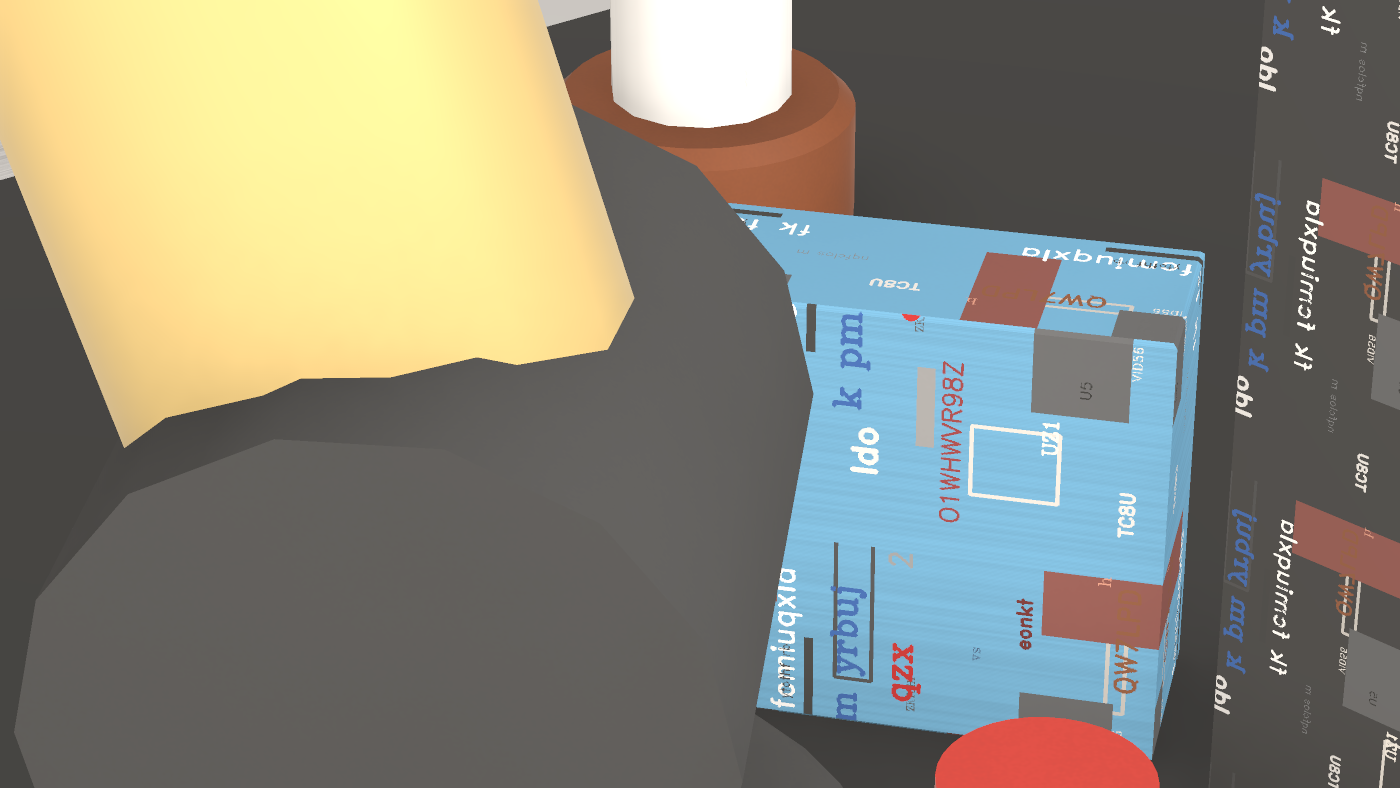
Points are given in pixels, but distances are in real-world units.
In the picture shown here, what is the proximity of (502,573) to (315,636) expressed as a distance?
1.19 inches

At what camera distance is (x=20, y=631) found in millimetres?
750

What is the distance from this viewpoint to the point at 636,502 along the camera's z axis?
0.529 meters

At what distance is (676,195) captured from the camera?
23.84 inches

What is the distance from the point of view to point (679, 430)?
555 millimetres

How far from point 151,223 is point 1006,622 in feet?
0.761

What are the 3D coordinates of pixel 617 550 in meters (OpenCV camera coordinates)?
(-0.012, 0.022, 0.518)

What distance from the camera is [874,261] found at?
27.23 inches

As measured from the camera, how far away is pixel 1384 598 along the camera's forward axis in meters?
0.644

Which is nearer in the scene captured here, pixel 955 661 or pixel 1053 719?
pixel 1053 719

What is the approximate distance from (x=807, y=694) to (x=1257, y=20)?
366 mm

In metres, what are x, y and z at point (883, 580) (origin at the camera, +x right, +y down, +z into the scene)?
(0.035, 0.035, 0.701)

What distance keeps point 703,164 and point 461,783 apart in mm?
345

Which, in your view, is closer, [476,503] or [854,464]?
[476,503]

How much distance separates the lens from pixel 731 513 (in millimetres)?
555

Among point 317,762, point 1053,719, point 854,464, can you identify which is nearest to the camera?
point 1053,719

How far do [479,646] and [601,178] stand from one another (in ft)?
0.331

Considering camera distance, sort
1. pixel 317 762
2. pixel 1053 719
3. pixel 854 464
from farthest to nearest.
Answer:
pixel 854 464
pixel 317 762
pixel 1053 719

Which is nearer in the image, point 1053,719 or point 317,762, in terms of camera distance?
point 1053,719

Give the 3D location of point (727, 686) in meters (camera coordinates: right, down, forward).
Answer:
(0.004, 0.042, 0.534)

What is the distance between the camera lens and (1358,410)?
0.632 m

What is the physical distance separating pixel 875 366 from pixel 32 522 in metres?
0.208

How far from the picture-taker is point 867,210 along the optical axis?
91.6cm
